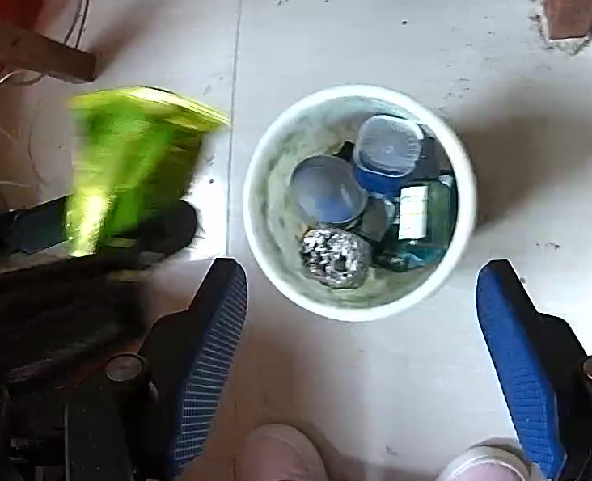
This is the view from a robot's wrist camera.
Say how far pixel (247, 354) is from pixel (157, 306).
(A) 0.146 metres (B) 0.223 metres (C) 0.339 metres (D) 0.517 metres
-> (A)
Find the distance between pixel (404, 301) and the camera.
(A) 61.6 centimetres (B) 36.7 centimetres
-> (B)
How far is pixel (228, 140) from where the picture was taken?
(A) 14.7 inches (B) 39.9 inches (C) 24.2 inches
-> (C)
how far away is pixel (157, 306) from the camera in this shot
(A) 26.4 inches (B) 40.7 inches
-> (A)
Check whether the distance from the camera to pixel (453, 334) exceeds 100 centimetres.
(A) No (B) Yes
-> (A)
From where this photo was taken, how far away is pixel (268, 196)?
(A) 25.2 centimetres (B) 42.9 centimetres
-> (B)
